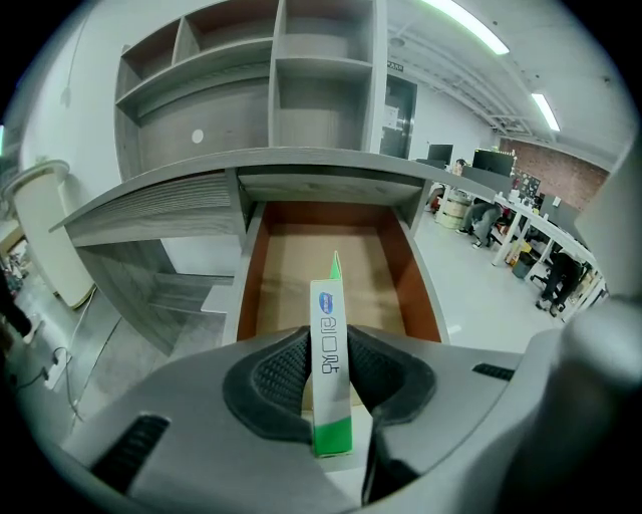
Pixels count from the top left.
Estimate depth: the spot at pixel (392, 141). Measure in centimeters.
257.2 cm
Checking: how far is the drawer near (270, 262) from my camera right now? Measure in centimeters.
20.1 cm
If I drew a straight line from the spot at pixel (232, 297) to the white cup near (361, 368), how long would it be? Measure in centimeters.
I'd need a view that shows the white cup, and this one doesn't.
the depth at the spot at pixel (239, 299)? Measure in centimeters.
11.8 cm
